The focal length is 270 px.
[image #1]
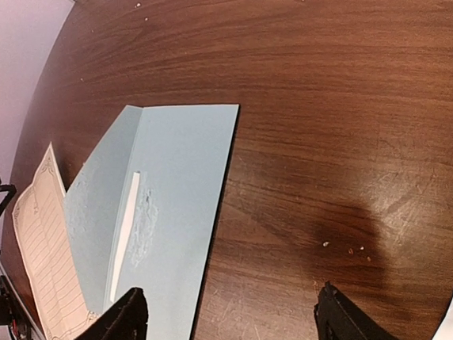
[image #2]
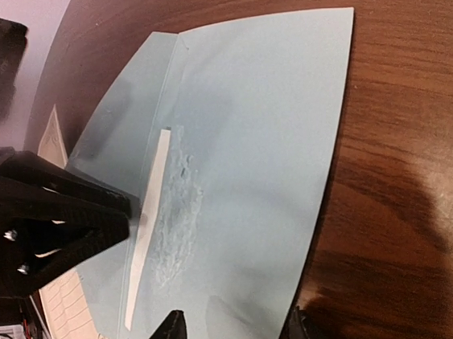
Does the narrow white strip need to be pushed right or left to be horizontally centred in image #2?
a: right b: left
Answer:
a
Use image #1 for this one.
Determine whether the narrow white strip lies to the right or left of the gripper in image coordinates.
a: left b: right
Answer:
a
